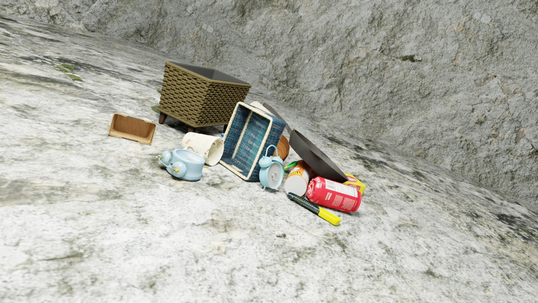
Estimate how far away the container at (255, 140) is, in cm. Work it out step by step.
Edge pixels: (263, 111), (234, 173)
Actual size across the view ≈ 19.4 cm
Apparent size = √((263 - 234)² + (173 - 111)²) = 68 px
Focal length ≈ 390 px
Distance = focal length × actual size / apparent size = 390 × 19.4 / 68 = 111.3 cm
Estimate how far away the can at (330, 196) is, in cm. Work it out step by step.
Edge pixels: (307, 187), (360, 203)
Actual size across the view ≈ 15.8 cm
Apparent size = √((360 - 307)² + (203 - 187)²) = 55 px
Distance = focal length × actual size / apparent size = 390 × 15.8 / 55 = 112.0 cm
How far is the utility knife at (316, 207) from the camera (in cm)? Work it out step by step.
Edge pixels: (287, 193), (339, 223)
Actual size across the view ≈ 15.9 cm
Apparent size = √((339 - 287)² + (223 - 193)²) = 60 px
Distance = focal length × actual size / apparent size = 390 × 15.9 / 60 = 103.3 cm
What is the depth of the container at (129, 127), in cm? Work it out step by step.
Edge pixels: (111, 123), (153, 134)
Actual size across the view ≈ 12.1 cm
Apparent size = √((153 - 111)² + (134 - 123)²) = 43 px
Distance = focal length × actual size / apparent size = 390 × 12.1 / 43 = 109.7 cm
